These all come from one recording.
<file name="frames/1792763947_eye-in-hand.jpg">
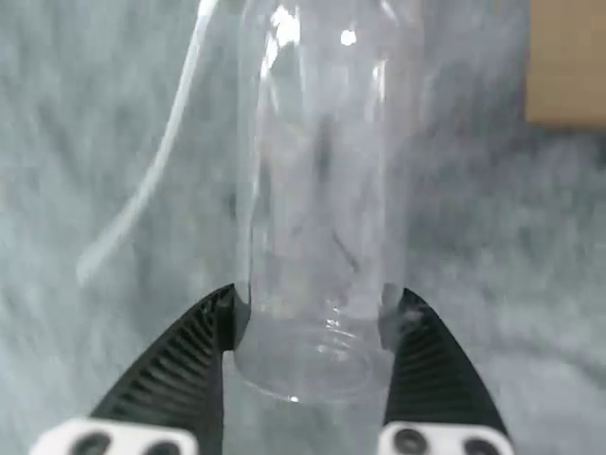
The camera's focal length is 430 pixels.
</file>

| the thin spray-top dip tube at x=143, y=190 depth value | 152 millimeters. |
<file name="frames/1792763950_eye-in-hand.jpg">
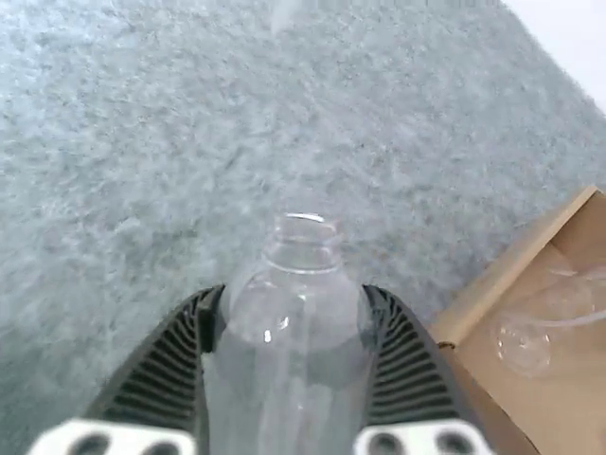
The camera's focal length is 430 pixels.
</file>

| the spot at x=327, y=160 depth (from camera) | 276 millimeters. |
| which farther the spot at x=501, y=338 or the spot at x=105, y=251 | The spot at x=501, y=338. |
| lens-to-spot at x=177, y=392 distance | 90 millimeters. |
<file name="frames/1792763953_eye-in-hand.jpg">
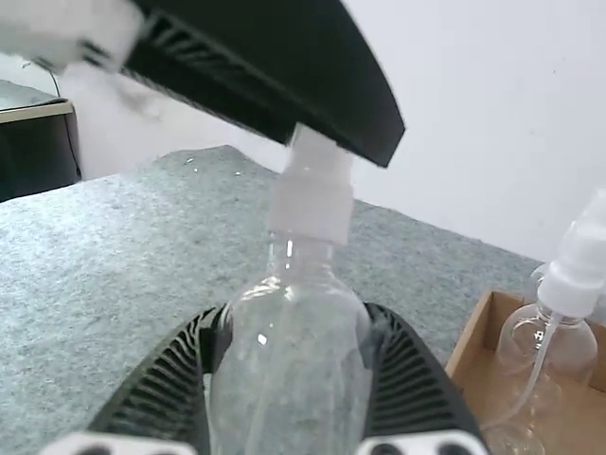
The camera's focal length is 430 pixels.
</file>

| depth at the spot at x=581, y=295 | 174 millimeters. |
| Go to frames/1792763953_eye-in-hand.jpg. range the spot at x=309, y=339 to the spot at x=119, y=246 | 374 millimeters. |
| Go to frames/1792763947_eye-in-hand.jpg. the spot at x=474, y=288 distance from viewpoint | 142 millimeters. |
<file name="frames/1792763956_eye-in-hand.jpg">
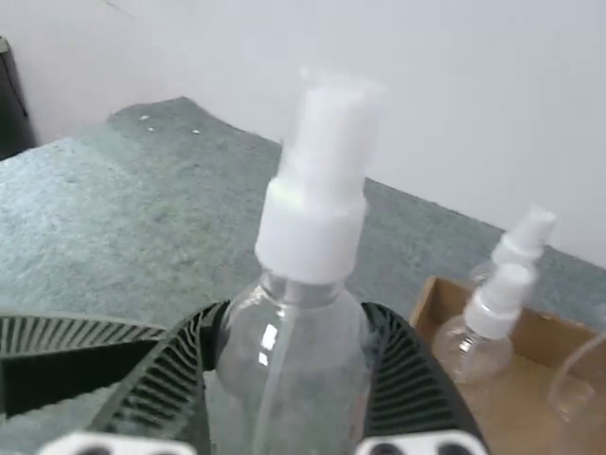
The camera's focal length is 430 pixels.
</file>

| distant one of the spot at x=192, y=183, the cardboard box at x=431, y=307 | The spot at x=192, y=183. |
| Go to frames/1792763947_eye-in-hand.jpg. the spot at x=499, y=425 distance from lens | 81 millimeters. |
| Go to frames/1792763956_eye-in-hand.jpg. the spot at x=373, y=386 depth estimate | 96 millimeters. |
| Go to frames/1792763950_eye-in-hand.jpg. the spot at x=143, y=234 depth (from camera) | 223 millimeters. |
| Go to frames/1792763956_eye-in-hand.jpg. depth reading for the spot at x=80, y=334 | 150 millimeters. |
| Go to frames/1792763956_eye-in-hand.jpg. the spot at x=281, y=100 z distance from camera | 573 millimeters. |
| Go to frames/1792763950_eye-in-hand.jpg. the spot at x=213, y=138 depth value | 261 millimeters. |
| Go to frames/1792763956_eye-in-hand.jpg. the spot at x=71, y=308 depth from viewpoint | 363 millimeters. |
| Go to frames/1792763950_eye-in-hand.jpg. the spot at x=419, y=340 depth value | 107 millimeters. |
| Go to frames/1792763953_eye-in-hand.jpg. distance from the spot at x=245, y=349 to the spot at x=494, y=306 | 243 millimeters. |
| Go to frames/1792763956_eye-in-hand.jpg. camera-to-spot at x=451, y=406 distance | 84 millimeters. |
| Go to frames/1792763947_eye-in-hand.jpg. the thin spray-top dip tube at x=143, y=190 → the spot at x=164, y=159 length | 14 millimeters. |
